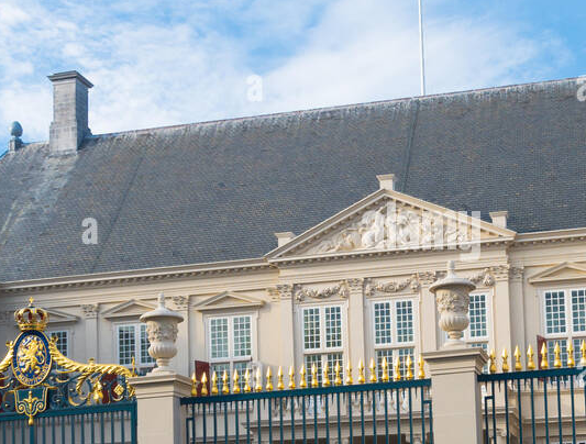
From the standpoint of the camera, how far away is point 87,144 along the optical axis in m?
40.3

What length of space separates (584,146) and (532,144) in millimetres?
1485

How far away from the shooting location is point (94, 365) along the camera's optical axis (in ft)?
41.6

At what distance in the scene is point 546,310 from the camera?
1197 inches

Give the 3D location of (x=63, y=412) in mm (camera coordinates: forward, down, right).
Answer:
(12394, 1919, -2291)

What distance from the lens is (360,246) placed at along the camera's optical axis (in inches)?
1239

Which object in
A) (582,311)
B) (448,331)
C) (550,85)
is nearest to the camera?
(448,331)

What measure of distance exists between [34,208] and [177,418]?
89.3 ft

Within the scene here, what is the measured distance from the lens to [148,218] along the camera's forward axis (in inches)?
1419

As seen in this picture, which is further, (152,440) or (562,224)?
(562,224)

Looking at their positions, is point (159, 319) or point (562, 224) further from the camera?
point (562, 224)

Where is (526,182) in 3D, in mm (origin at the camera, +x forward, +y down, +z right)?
(32548, -1070, 6314)

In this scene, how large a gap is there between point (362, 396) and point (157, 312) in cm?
219

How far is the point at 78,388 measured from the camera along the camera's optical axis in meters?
12.5

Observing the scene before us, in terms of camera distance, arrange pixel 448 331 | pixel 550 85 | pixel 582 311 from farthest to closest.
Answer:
pixel 550 85
pixel 582 311
pixel 448 331

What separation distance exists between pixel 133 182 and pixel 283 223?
5.84m

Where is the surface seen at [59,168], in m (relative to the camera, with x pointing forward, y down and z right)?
(39.47, -1.66, -7.31)

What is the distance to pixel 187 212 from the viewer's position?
35764mm

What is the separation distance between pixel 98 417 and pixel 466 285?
16.4 feet

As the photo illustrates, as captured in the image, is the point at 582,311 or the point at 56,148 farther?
the point at 56,148

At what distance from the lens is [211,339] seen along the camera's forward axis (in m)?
33.4

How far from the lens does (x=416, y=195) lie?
110ft

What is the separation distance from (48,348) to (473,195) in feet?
70.0
